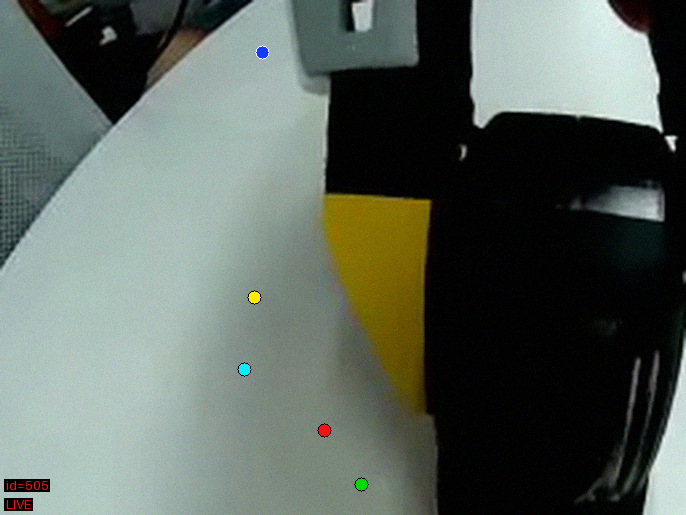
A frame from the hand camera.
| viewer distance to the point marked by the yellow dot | 8.3 inches |
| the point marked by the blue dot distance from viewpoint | 15.8 inches |
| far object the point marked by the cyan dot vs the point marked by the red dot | the point marked by the cyan dot |
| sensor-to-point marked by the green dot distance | 5.8 inches |
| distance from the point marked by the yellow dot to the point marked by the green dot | 3.4 inches |
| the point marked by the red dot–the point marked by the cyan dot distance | 1.6 inches |
